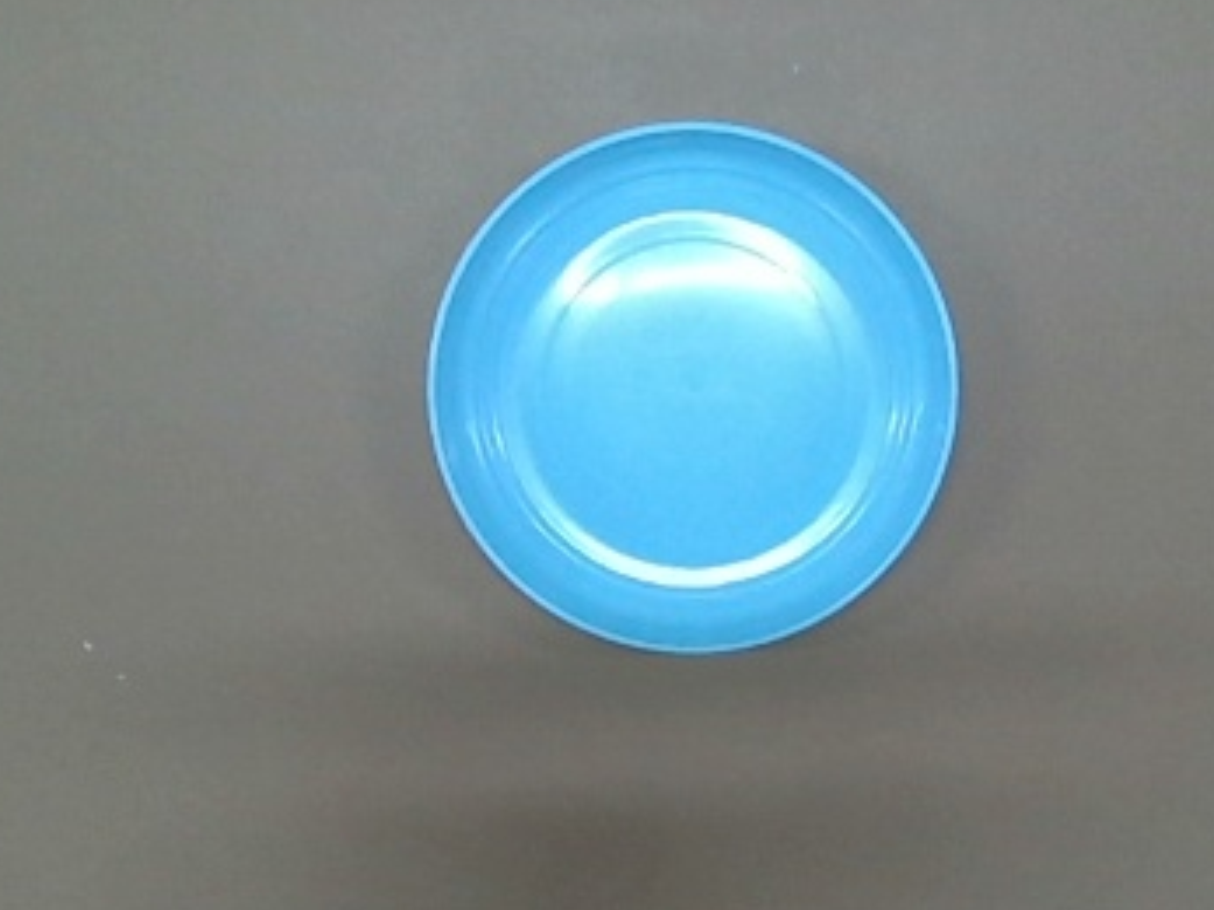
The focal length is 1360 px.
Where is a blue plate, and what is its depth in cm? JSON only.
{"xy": [694, 344], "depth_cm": 52.0}
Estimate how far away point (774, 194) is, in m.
0.508
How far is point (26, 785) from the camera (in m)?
0.548
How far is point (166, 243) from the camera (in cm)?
52.2
